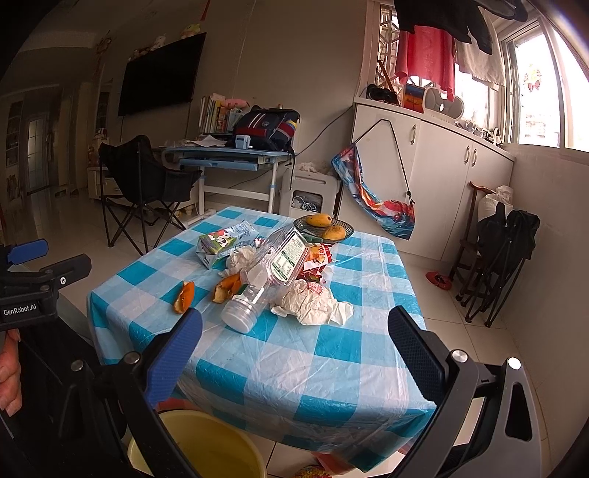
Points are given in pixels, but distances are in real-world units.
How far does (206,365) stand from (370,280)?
307mm

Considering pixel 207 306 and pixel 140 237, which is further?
pixel 140 237

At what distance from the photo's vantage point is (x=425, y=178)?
3.825 feet

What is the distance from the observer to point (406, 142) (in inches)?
43.74

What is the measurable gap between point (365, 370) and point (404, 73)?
1.438 metres

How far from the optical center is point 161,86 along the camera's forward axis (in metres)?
1.451

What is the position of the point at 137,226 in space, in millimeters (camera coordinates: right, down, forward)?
(-1156, -151, 1373)

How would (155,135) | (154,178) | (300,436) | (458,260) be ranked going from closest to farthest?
1. (300,436)
2. (154,178)
3. (458,260)
4. (155,135)

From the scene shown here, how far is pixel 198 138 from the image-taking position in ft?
4.554

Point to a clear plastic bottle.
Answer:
[265,279]

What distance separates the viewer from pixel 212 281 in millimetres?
331

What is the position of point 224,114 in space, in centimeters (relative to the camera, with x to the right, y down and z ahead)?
(-51.8, -97.7, 140.6)

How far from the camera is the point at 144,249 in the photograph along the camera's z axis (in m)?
1.134

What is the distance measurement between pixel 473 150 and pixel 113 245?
2351mm

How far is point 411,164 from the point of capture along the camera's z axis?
1152mm

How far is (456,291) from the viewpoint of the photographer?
1188mm

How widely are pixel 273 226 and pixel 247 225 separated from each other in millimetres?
149

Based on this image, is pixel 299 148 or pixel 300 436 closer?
pixel 300 436
